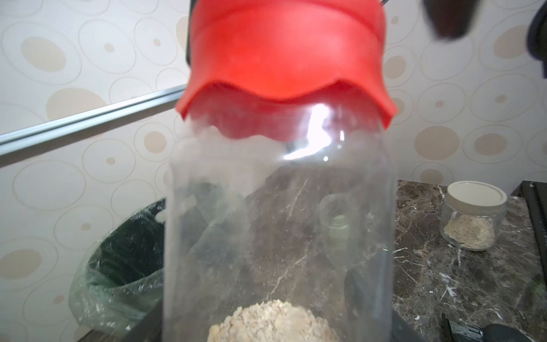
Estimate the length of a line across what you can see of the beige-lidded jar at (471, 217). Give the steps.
Real size ≈ 13.2 cm
Opposite edges: (463, 248), (481, 182)
Size in the image = sqrt((481 - 463)^2 + (248 - 182)^2) = 68 px
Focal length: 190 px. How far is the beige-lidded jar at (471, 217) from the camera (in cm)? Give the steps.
Distance = focal length * real size / size in the image = 190 * 13.2 / 68 = 36.9 cm
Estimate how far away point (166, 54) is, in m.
0.54
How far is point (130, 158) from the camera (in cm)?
51.4
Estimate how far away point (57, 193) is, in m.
0.42
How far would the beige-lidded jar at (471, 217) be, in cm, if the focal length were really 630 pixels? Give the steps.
Distance = focal length * real size / size in the image = 630 * 13.2 / 68 = 122.3 cm
